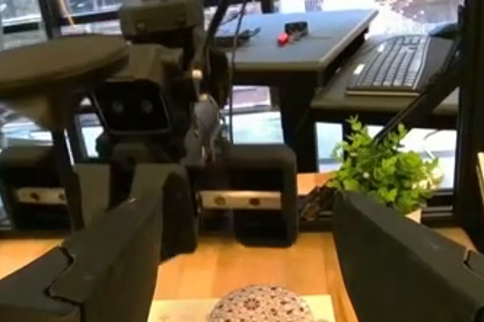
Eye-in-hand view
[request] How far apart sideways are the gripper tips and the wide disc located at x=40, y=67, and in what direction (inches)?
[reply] 3 in left.
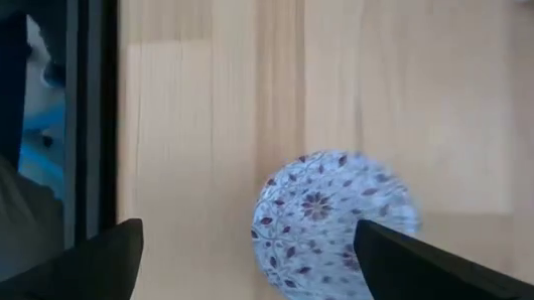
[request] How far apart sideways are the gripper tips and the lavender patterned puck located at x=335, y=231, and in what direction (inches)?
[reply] 1 in right.
